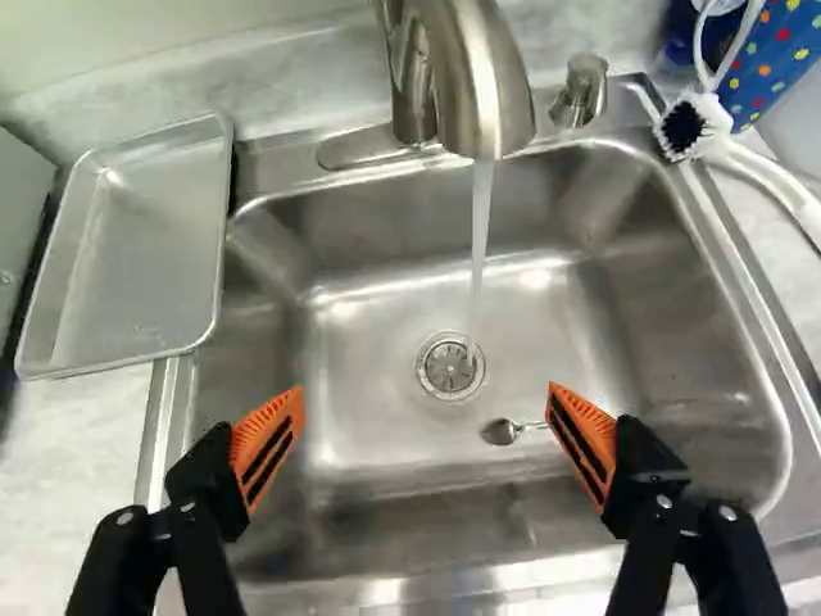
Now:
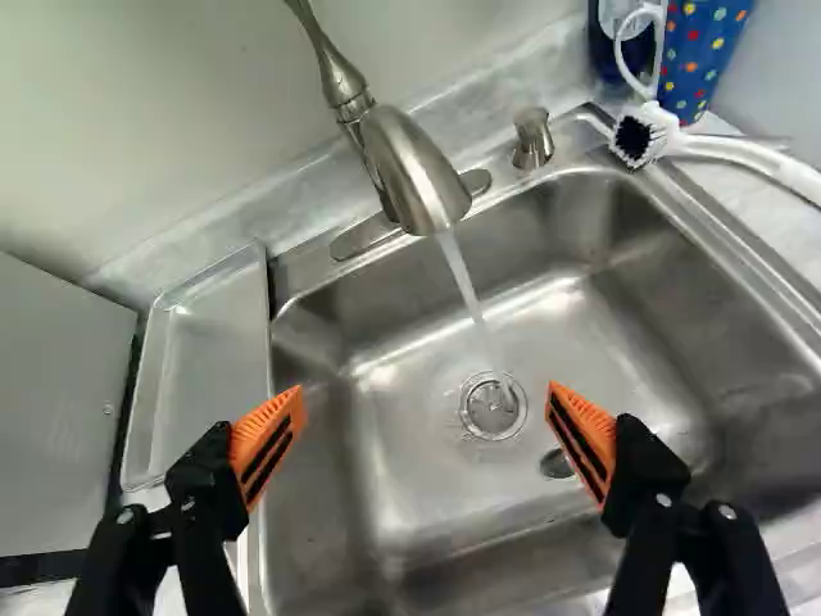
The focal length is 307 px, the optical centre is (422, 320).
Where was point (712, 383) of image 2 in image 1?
[660, 390]
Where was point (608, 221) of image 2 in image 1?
[621, 210]
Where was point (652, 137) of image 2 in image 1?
[702, 133]
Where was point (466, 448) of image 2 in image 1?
[416, 401]
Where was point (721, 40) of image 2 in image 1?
[806, 52]
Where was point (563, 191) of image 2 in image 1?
[592, 163]
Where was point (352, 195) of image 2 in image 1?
[357, 91]
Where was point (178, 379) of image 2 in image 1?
[100, 261]
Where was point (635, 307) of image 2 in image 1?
[613, 304]
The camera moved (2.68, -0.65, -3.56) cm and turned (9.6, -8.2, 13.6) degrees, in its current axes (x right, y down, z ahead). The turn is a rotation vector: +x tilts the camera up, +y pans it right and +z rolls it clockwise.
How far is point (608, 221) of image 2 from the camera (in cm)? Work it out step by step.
Same point in image 1: (621, 210)
Lens distortion: small
Without the rotation = (621, 210) rotated by (-9.6, 8.2, -13.6) degrees = (647, 207)
Parallax in x = 647 − 608 = 39 px
Pixels from centre = 647 − 422 = 225 px
Depth = (focal length × move right − pixels from centre × move ahead) / parallax = (307 × 2.68 − 225 × (-3.56)) / 39 = (822.76 − (-801)) / 39 = 1623.76 / 39 = 41.6 cm
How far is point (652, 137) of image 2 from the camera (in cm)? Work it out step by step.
Same point in image 1: (702, 133)
Lens distortion: small
Without the rotation = (702, 133) rotated by (-9.6, 8.2, -13.6) degrees = (706, 113)
Parallax in x = 706 − 652 = 54 px
Pixels from centre = 706 − 422 = 284 px
Depth = (focal length × move right − pixels from centre × move ahead) / parallax = (307 × 2.68 − 284 × (-3.56)) / 54 = (822.76 − (-1011.04)) / 54 = 1833.8 / 54 = 34.0 cm
